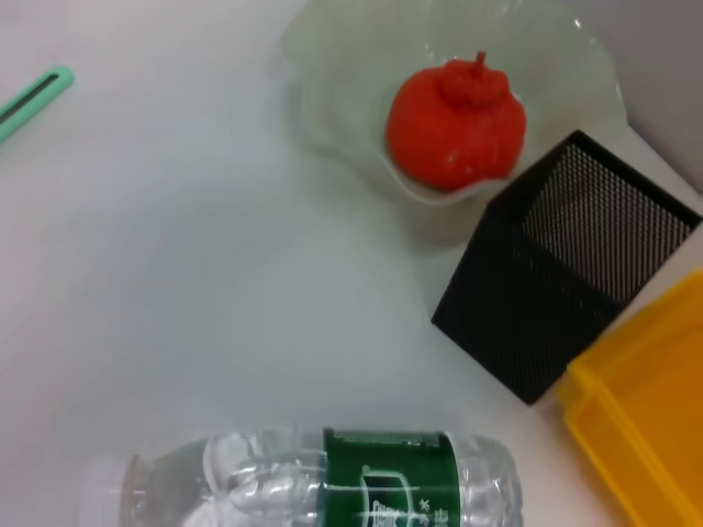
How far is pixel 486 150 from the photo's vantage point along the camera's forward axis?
1.308ft

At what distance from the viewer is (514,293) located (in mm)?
306

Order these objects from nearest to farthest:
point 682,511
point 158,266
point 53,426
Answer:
point 682,511, point 53,426, point 158,266

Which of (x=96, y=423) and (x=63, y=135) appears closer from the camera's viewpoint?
(x=96, y=423)

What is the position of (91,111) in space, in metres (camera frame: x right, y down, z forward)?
(-0.169, -0.098, 0.425)

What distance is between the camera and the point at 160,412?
32.6 cm

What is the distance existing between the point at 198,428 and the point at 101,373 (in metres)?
0.056

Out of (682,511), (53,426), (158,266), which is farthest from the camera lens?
(158,266)

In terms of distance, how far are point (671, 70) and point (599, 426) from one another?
0.896ft

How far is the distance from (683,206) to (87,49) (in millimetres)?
382

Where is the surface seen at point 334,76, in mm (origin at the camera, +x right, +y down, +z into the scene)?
(-16, -125, 442)

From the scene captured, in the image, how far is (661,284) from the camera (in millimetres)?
416

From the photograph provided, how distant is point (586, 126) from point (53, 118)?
336 mm

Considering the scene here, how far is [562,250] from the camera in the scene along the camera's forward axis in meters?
0.350

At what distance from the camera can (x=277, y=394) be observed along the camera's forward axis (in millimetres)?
338

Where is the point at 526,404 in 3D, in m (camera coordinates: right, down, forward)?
(0.089, 0.074, 0.355)

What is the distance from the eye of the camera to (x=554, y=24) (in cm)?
46.2

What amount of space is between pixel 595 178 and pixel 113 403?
0.839 feet

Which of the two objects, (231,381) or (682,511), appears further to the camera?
(231,381)

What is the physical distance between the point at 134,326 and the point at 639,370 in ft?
0.848

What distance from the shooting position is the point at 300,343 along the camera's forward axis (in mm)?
356

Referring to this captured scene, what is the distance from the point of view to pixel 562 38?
0.458 metres

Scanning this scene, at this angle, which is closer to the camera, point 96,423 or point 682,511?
point 682,511
